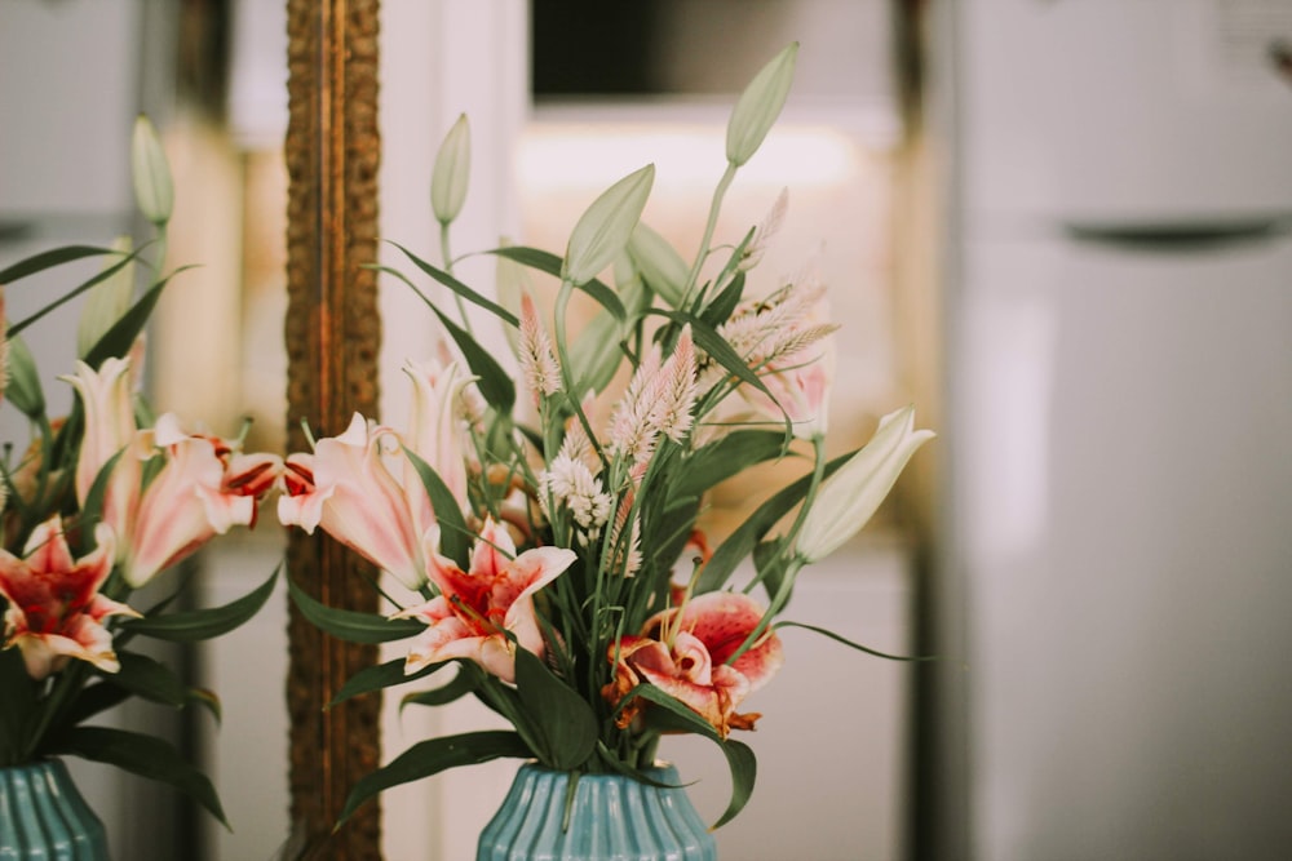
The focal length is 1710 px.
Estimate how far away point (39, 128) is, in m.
1.094
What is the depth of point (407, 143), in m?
1.458
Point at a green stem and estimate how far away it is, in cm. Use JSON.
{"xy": [707, 232], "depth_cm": 104.9}
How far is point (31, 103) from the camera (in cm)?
109.0
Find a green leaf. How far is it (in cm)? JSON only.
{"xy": [434, 763], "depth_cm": 106.7}
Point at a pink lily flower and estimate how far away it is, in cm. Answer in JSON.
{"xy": [485, 604], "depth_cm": 102.2}
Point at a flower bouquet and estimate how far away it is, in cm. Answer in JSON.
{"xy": [596, 491], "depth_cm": 101.7}
